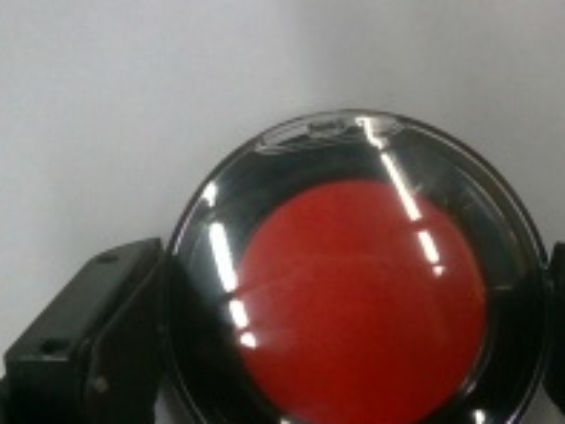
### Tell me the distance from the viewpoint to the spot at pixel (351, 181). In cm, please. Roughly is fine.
9 cm.

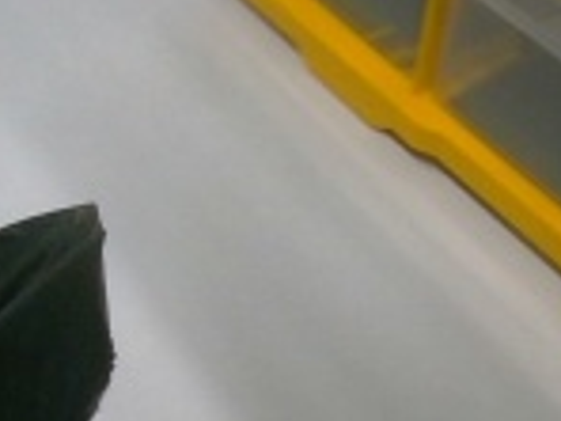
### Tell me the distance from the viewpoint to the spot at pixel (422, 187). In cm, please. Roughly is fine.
33 cm.

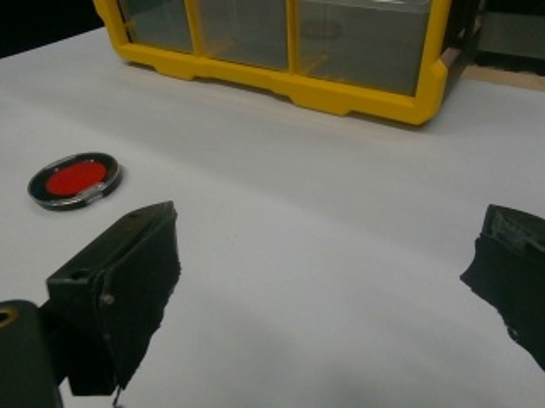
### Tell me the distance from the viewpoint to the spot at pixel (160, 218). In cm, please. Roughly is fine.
9 cm.

